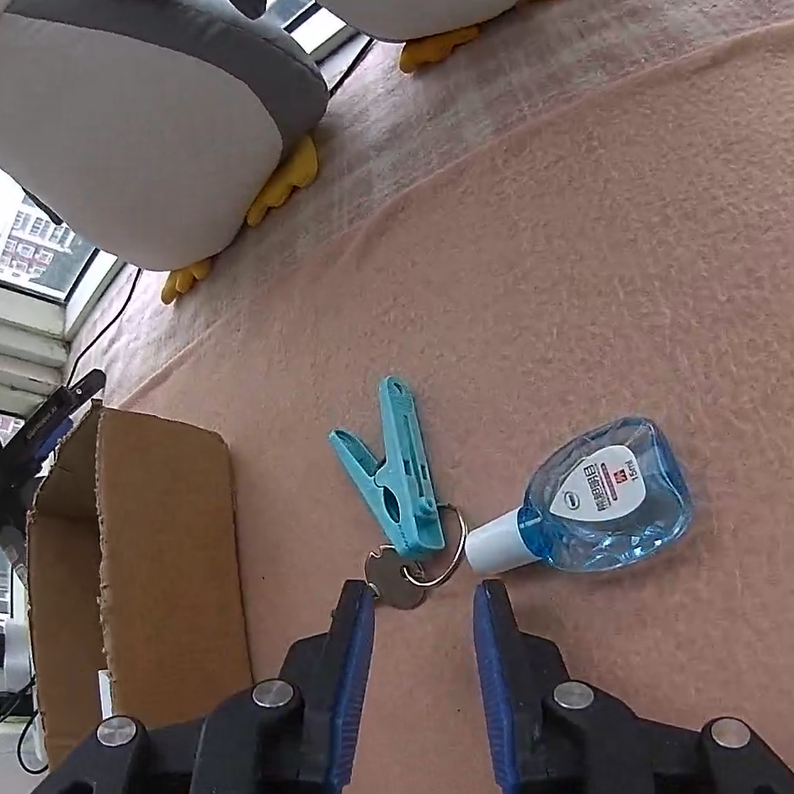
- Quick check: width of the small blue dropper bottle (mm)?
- 28 millimetres
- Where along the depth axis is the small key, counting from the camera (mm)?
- 151 millimetres
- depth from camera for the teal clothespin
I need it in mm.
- 142 millimetres
